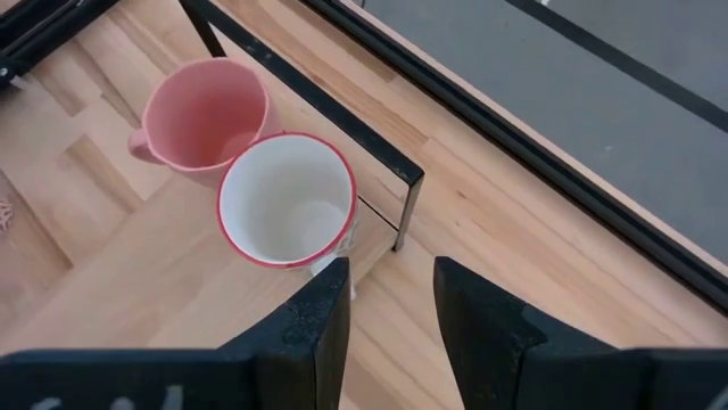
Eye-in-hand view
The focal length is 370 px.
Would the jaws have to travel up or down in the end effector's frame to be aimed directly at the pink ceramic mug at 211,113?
up
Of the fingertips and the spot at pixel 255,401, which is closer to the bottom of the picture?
the spot at pixel 255,401
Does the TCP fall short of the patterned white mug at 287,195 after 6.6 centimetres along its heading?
yes
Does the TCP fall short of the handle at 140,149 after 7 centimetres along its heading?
yes
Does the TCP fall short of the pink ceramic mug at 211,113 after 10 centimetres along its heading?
yes
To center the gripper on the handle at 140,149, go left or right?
left
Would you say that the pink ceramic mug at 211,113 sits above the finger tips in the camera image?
yes
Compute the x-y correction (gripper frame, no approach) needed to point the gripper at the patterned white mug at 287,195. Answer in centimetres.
left: 6.4 and down: 2.7
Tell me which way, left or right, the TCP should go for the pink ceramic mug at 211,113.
left
